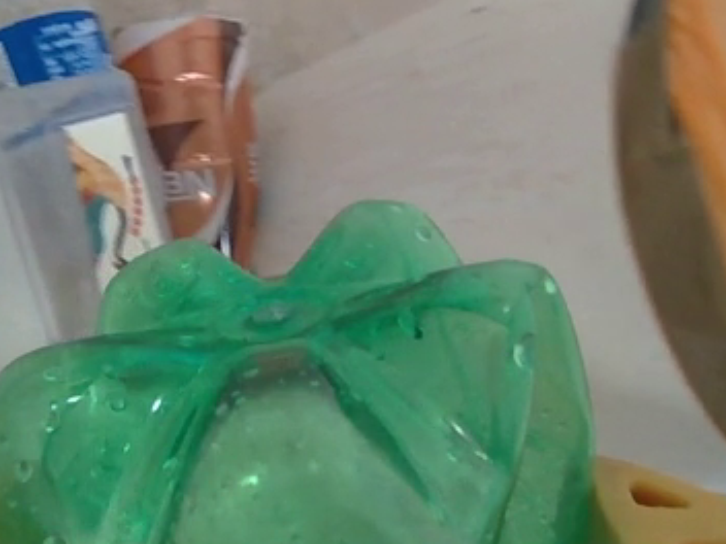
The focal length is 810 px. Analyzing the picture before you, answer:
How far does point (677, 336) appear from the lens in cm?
26.2

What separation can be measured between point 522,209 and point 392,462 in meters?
0.222

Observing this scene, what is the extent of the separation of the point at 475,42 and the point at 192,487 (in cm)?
27.2

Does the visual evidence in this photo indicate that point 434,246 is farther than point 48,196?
No

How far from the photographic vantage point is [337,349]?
0.236 ft

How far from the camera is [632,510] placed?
0.262 feet

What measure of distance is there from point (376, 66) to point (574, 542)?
29.4cm

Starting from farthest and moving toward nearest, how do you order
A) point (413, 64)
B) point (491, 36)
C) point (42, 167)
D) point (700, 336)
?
point (413, 64) → point (491, 36) → point (700, 336) → point (42, 167)

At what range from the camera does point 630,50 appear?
0.257 m

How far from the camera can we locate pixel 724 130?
235 mm

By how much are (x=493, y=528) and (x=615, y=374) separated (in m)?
0.223

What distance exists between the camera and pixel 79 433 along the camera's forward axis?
0.067 meters

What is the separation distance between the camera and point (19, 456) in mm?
66

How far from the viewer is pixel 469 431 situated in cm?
7.3

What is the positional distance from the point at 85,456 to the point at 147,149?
18.9cm

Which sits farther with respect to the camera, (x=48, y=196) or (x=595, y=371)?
(x=595, y=371)

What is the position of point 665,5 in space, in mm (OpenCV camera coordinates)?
(94, -84, 252)

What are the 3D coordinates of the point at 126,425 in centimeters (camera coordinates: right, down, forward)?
(-2.0, 1.3, 6.7)

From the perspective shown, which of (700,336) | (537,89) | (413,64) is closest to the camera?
(700,336)

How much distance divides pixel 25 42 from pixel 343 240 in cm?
22.5

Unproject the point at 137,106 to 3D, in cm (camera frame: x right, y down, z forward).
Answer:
(-6.9, -5.0, 23.7)

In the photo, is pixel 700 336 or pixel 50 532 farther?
pixel 700 336

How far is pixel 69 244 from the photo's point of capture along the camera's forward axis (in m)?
0.218
